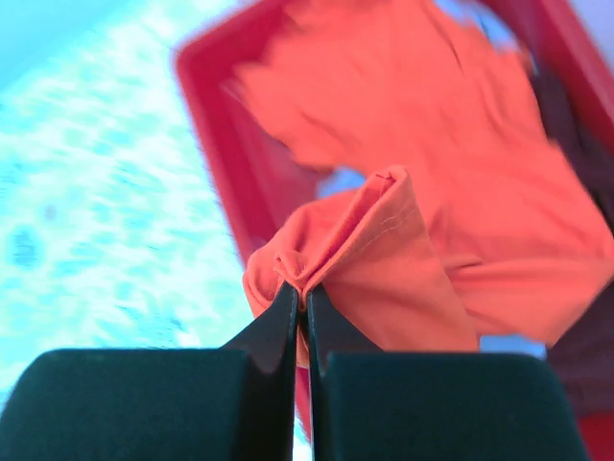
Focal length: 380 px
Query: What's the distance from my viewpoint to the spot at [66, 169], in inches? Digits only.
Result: 18
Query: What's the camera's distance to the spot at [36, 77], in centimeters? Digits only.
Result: 48
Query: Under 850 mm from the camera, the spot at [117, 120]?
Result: yes
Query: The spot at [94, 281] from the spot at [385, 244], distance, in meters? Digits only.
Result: 0.41
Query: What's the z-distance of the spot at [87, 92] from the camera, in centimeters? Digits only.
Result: 46
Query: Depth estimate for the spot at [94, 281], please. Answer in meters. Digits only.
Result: 0.44
